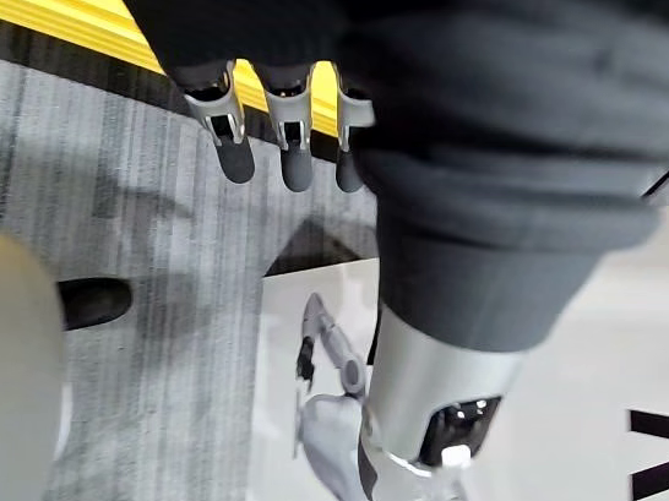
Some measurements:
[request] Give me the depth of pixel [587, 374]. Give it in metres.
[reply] 0.205 metres
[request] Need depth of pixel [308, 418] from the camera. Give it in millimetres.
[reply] 446 millimetres
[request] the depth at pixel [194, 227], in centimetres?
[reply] 60.2 centimetres
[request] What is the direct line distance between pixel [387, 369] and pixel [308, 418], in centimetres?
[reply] 41.6 centimetres
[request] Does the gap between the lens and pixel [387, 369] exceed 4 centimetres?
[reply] yes
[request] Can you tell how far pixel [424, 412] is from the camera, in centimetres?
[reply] 7.6 centimetres
